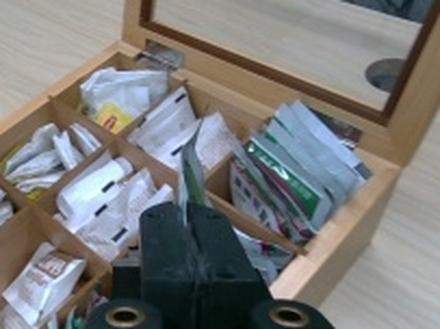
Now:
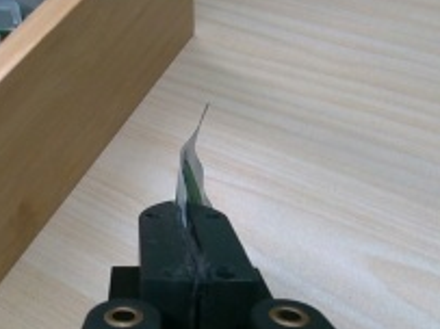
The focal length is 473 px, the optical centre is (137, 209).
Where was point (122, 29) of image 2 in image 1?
[332, 268]
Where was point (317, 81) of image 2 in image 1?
out of view
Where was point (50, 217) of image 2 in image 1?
out of view
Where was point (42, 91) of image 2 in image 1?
hidden
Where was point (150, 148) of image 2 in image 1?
out of view
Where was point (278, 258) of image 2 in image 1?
out of view
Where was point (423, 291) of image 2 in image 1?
out of view
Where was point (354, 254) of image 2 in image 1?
out of view
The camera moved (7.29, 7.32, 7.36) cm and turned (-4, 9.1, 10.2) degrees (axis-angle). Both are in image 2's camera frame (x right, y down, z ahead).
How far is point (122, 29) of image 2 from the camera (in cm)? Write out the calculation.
Match in image 1: (332, 268)
Lens distortion: small
Corrected for the turn = (332, 268) rotated by (4, -9.1, -10.2) degrees = (253, 206)
Shift in y = 206 - 29 = 177 px
Pixels from centre = 206 - 209 = -3 px
Depth = (focal length * move down - pixels from centre * move ahead) / shift = (473 * 7.32 - (-3) * 7.36) / 177 = (3462.36 - (-22.08)) / 177 = 3484.44 / 177 = 19.7 cm
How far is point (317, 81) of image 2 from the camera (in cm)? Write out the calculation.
Match in image 1: out of view, so can't triangulate
Depth by eye ≈ 23.1 cm
